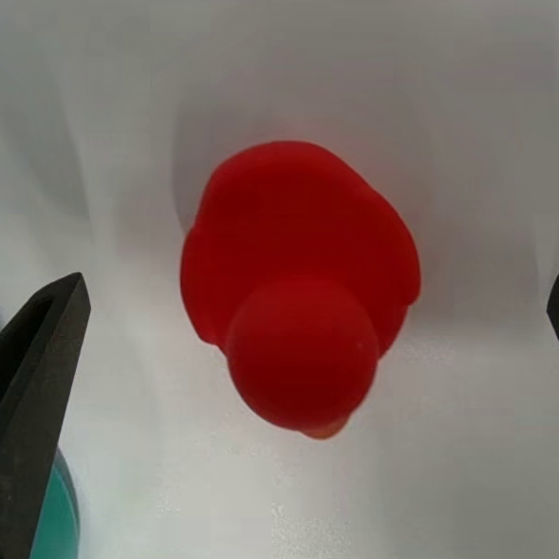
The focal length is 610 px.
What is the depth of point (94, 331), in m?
0.15
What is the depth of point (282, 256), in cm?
10.9
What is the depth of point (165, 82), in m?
0.13
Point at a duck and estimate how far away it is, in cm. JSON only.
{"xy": [301, 285], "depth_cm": 10.4}
